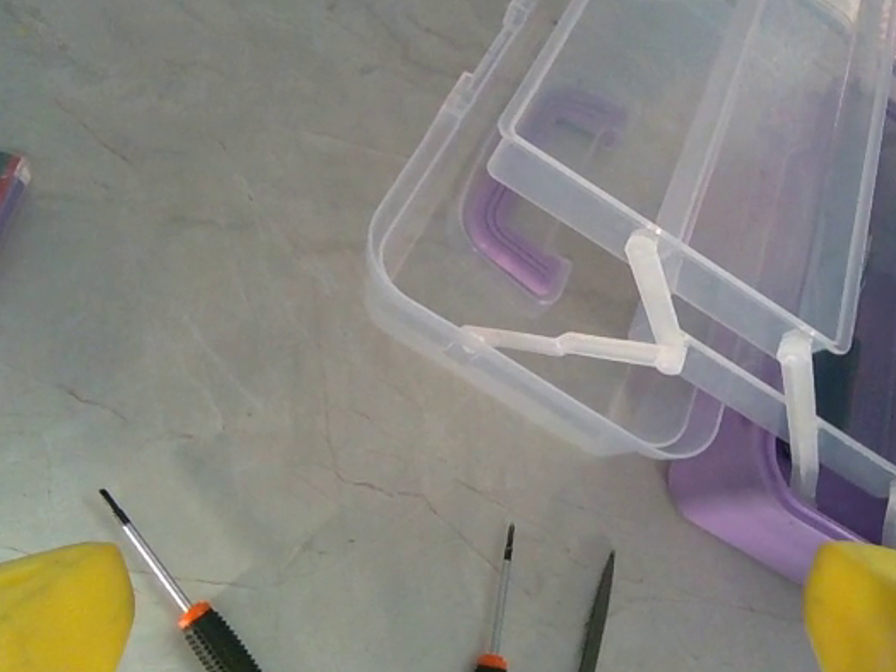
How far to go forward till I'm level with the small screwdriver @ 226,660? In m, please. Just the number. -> 0.080
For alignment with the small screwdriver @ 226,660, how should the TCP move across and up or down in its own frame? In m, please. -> 0.077 to the left, 0.120 down
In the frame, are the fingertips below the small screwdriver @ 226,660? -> no
